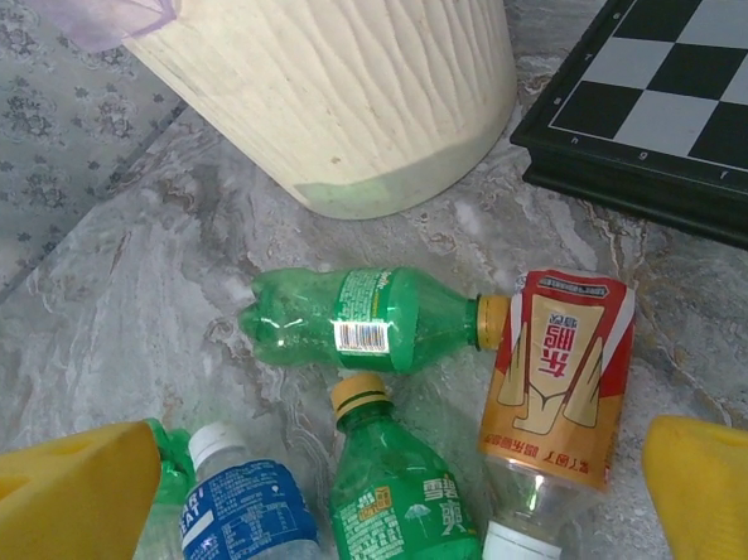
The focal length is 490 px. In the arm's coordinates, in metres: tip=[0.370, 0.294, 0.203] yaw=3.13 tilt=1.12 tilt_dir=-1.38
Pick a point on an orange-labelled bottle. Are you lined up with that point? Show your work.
Orange-labelled bottle: at (553, 385)
Going straight down, the gripper lands at: (538, 533)
Gap right in the picture ≈ 0.019 m
Gap up in the picture ≈ 0.052 m
Picture right, in the arm's axes = (cos(yaw), sin(yaw)) = (cos(3.13), sin(3.13)) = (-1.000, 0.012)
Picture up, in the arm's axes = (-sin(yaw), cos(yaw)) = (-0.012, -1.000)
Move = gap right × picture right + gap up × picture up = 0.019 × (-1.000, 0.012) + 0.052 × (-0.012, -1.000) = (-0.020, -0.052) m
Goal = tip + move = (0.370, 0.294) + (-0.020, -0.052) = (0.350, 0.242) m
Distance to move = √((-0.020)² + (-0.052)²) = 0.056 m
Lined up (within 0.02 m)? 0.056 ≥ 0.02, so no
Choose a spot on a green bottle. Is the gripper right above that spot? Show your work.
Green bottle: at (358, 320)
Going straight down, the gripper lands at: (538, 533)
Gap right in the picture ≈ -0.073 m
Gap up in the picture ≈ 0.105 m
Picture right, in the arm's axes = (cos(yaw), sin(yaw)) = (cos(3.13), sin(3.13)) = (-1.000, 0.012)
Picture up, in the arm's axes = (-sin(yaw), cos(yaw)) = (-0.012, -1.000)
Move = gap right × picture right + gap up × picture up = -0.073 × (-1.000, 0.012) + 0.105 × (-0.012, -1.000) = (0.072, -0.106) m
Goal = tip + move = (0.370, 0.294) + (0.072, -0.106) = (0.442, 0.188) m
Distance to move = √(0.072² + (-0.106)²) = 0.128 m
Lined up (within 0.02 m)? 0.128 ≥ 0.02, so no
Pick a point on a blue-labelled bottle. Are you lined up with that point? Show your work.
Blue-labelled bottle: at (245, 510)
Going straight down, the gripper lands at: (538, 533)
Gap right in the picture ≈ -0.133 m
Gap up in the picture ≈ 0.016 m
Picture right, in the arm's axes = (cos(yaw), sin(yaw)) = (cos(3.13), sin(3.13)) = (-1.000, 0.012)
Picture up, in the arm's axes = (-sin(yaw), cos(yaw)) = (-0.012, -1.000)
Move = gap right × picture right + gap up × picture up = -0.133 × (-1.000, 0.012) + 0.016 × (-0.012, -1.000) = (0.133, -0.018) m
Goal = tip + move = (0.370, 0.294) + (0.133, -0.018) = (0.503, 0.276) m
Distance to move = √(0.133² + (-0.018)²) = 0.134 m
Lined up (within 0.02 m)? 0.134 ≥ 0.02, so no
